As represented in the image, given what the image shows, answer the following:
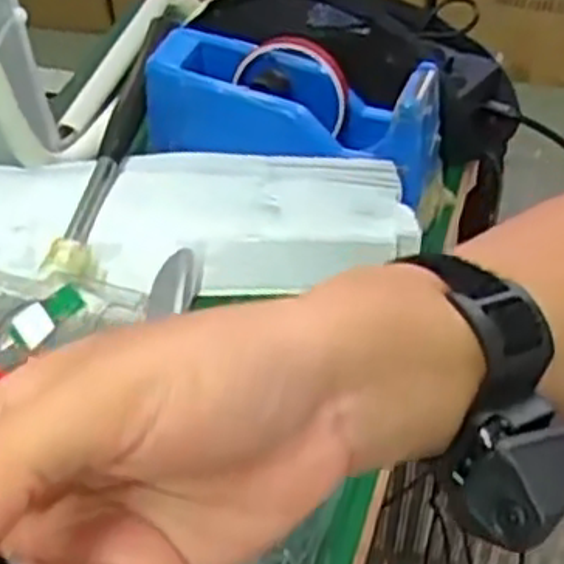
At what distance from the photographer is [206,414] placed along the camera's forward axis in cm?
22.5

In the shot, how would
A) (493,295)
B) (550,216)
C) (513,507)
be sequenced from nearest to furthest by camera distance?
(513,507), (493,295), (550,216)

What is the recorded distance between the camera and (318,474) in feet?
0.839

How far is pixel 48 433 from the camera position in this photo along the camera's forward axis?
0.207m

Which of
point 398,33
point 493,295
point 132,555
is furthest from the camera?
point 398,33

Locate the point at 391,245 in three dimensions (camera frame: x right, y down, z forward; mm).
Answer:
(69, -23, 578)

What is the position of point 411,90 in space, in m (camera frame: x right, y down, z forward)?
(0.084, -0.124, 0.607)

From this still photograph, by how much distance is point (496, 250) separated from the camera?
0.371 m

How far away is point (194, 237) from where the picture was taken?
23.66 inches

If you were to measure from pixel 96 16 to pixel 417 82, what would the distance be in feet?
6.378

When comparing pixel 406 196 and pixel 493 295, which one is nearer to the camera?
pixel 493 295

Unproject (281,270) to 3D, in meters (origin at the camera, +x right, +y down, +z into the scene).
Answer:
(-0.001, -0.007, 0.602)

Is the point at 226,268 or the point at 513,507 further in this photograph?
the point at 226,268

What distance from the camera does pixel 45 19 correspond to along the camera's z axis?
7.746 feet

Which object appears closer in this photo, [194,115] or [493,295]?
[493,295]

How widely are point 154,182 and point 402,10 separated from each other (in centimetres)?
25.6

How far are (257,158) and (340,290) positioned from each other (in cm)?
38.2

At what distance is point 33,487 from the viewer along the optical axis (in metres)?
0.205

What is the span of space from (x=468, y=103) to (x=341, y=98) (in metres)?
0.104

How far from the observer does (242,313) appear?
252mm

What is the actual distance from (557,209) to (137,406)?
0.759ft

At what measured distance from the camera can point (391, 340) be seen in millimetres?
267

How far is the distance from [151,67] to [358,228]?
0.180 m
